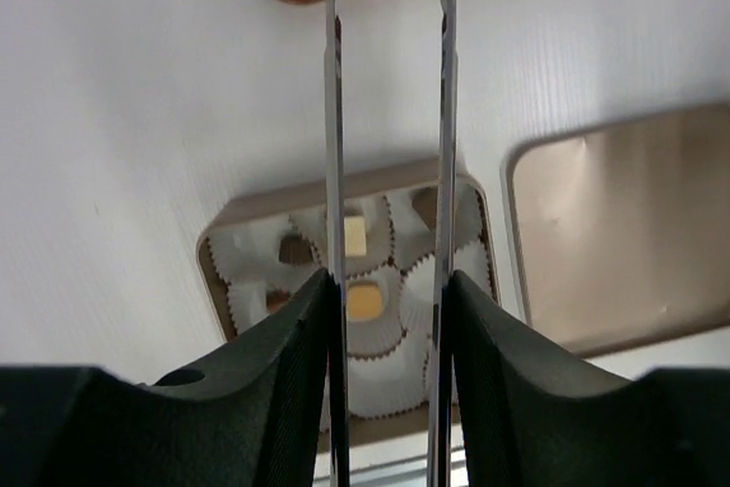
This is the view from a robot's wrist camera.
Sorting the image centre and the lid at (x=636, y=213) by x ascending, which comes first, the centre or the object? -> The centre
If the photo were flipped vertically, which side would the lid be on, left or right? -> Right
